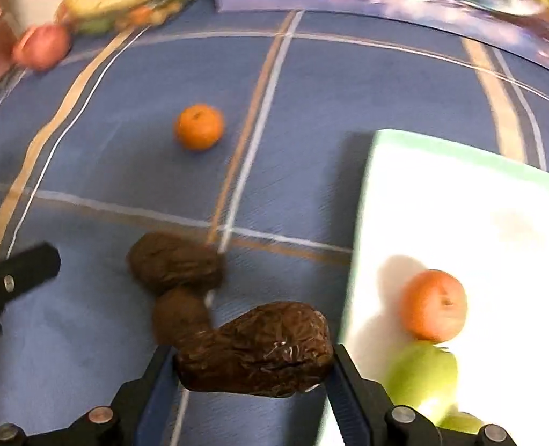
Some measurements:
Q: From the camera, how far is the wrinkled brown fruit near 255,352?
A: roughly 94 mm
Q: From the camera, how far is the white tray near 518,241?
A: roughly 181 mm
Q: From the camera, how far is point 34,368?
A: roughly 172 mm
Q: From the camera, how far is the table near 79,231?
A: roughly 220 mm
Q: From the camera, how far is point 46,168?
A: roughly 258 mm
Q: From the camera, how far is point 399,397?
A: roughly 122 mm
